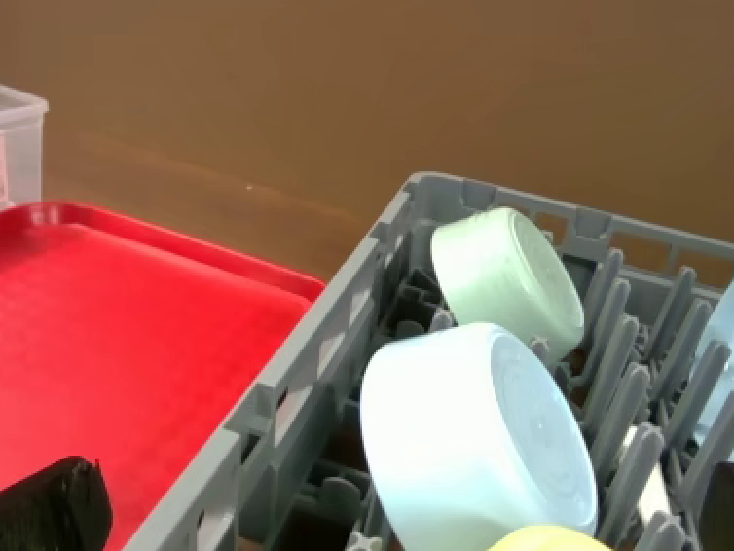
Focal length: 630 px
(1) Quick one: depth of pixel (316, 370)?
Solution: 12.5 in
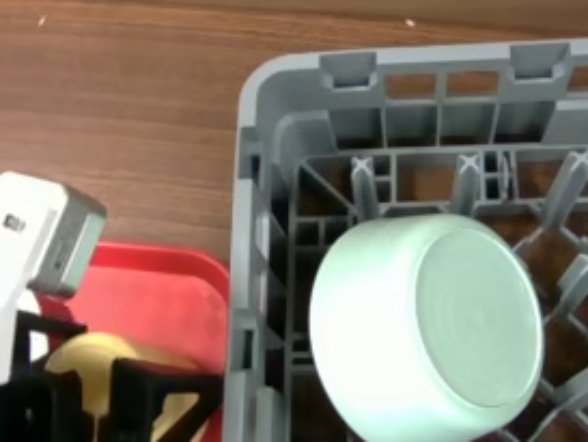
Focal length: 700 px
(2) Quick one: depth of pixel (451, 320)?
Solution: 11.5 in
